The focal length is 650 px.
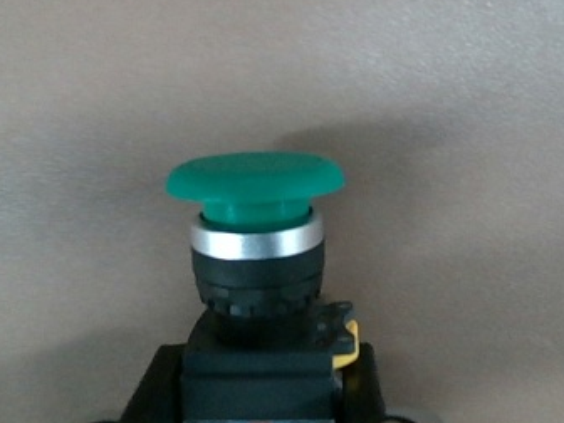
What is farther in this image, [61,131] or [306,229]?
[61,131]

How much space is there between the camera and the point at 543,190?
0.16 metres

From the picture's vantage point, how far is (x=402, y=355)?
176 mm

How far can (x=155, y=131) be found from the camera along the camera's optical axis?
0.17 meters

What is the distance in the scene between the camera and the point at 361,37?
162 mm

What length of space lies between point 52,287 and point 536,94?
141 millimetres

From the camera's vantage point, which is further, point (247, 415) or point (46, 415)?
point (46, 415)

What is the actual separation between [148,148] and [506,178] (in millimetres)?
94

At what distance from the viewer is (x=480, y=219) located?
0.547 ft

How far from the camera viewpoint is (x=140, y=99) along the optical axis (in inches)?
6.84

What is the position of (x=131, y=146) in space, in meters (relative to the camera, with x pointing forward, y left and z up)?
(0.176, 0.040, 0.018)

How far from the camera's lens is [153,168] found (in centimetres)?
17.7

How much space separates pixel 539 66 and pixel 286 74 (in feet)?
0.21

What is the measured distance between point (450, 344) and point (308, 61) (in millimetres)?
83

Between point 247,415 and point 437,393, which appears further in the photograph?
point 437,393

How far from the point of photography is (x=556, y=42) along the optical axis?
6.14 inches

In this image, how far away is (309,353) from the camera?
0.14m

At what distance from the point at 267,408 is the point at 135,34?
0.328 ft

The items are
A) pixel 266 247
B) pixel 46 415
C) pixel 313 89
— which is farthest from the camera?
pixel 46 415

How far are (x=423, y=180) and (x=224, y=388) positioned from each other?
0.234 feet

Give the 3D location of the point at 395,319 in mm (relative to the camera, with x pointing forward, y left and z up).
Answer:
(175, -30, -28)

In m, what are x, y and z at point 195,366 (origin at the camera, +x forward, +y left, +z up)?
(0.142, 0.018, -0.032)

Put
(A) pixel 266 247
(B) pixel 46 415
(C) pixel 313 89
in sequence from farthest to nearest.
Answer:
1. (B) pixel 46 415
2. (C) pixel 313 89
3. (A) pixel 266 247
